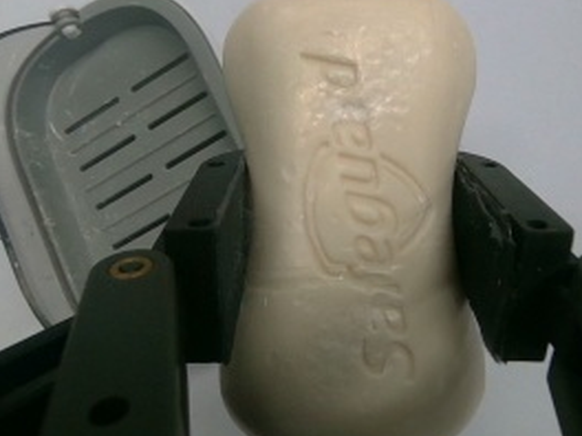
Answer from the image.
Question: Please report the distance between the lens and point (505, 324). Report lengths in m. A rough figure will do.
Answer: roughly 0.08 m

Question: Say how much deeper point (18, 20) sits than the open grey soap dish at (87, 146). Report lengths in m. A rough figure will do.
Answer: roughly 0.04 m

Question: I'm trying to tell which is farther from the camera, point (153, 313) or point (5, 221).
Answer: point (5, 221)

